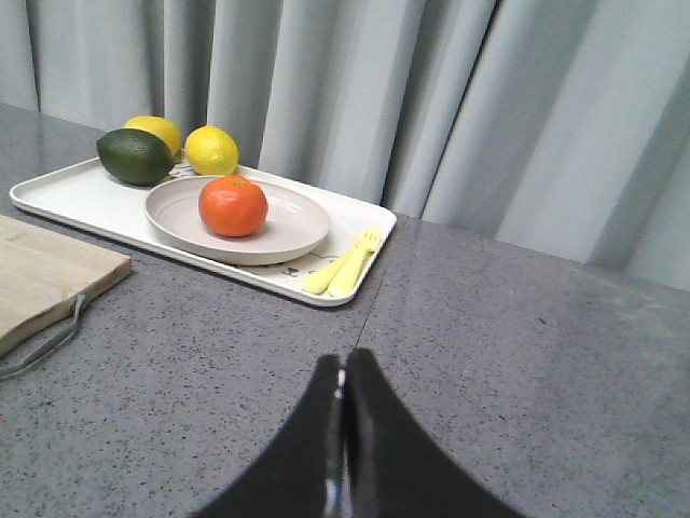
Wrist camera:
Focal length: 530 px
- In the wrist camera image, does the plate at (295,227) need to be moved right or left to be at the wooden cutting board at (49,267)?
- Left.
- What should the robot do to move the plate at (295,227) to where the tray at (78,194) is? Give the distances along the camera's left/right, up/down and forward/back. Use mm.
- Left by 248 mm, up by 36 mm, back by 25 mm.
- With the wooden cutting board at (49,267) as reference, answer right or left: where is the orange at (233,205) in the image?
- Right.
